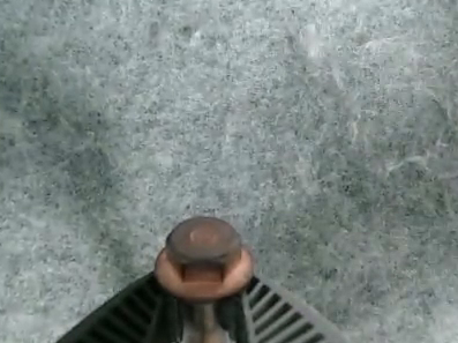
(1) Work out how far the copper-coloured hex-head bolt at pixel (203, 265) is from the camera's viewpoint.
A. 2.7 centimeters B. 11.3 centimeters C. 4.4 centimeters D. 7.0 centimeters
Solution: B. 11.3 centimeters
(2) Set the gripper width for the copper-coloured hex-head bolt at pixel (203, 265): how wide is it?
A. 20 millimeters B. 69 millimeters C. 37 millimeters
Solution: A. 20 millimeters
